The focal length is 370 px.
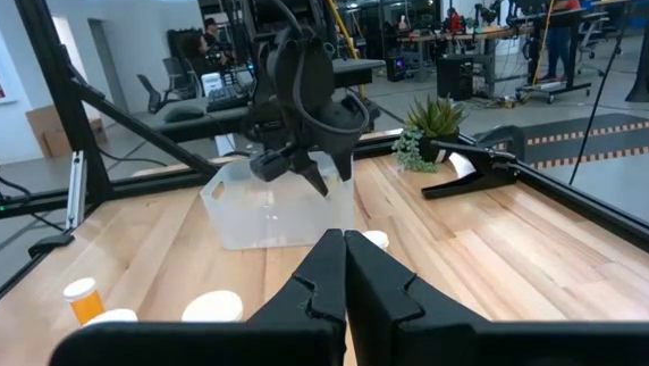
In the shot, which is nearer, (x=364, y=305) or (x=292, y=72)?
(x=364, y=305)

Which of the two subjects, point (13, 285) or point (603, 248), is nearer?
point (603, 248)

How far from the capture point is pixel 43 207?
0.69 m

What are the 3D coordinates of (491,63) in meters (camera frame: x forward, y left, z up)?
(4.580, -2.068, 1.483)

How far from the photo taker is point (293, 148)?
17.32 inches

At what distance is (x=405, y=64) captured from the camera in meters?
4.85

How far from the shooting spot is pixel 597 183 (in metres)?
2.47

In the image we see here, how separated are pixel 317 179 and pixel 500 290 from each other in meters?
0.23

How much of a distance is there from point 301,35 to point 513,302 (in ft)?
1.04

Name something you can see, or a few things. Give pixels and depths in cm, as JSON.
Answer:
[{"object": "green plant", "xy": [431, 126], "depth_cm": 64.5}]

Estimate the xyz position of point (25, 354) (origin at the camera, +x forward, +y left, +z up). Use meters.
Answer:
(0.342, 0.289, -0.165)

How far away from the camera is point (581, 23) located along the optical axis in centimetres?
412.2

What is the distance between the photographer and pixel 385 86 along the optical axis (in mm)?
4845

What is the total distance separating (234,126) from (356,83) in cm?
45.5

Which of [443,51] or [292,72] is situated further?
[443,51]

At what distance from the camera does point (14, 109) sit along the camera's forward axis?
3701 millimetres

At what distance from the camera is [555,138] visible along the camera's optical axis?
10.725 feet

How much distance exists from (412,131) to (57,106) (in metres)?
0.63
